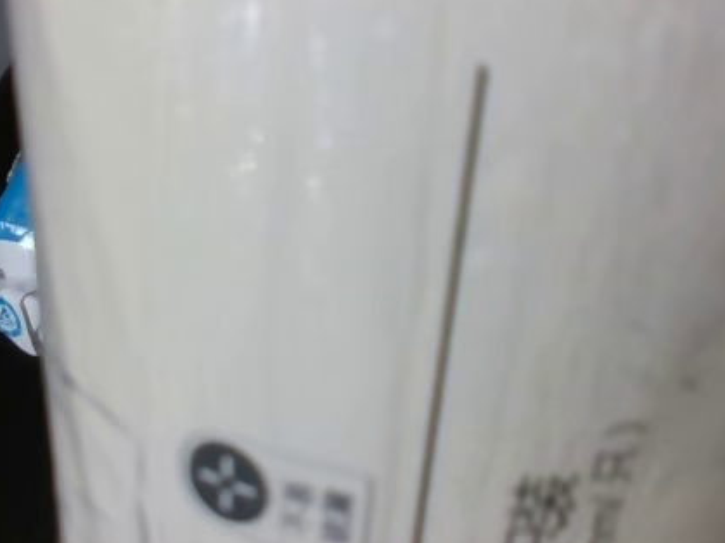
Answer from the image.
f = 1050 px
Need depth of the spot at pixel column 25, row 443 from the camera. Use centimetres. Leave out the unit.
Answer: 41.7
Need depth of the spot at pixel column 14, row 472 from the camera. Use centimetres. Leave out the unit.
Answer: 41.2
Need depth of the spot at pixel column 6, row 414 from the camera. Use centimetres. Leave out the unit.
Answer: 42.5
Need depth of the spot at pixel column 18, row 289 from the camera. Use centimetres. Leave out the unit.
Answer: 33.4
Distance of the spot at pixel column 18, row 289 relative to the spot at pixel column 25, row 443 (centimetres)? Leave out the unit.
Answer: 10.7
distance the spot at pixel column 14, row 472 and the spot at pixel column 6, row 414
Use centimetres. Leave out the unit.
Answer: 2.7
